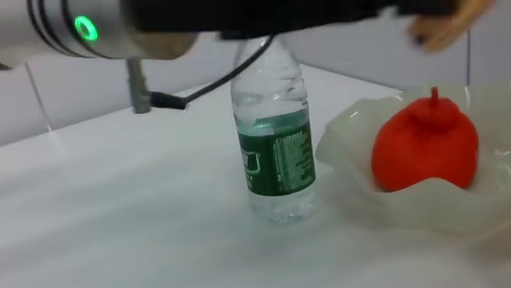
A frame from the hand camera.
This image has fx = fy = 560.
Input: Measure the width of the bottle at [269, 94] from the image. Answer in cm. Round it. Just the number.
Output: 6
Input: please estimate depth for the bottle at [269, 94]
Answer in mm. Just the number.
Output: 417
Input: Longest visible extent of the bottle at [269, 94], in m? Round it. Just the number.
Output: 0.14
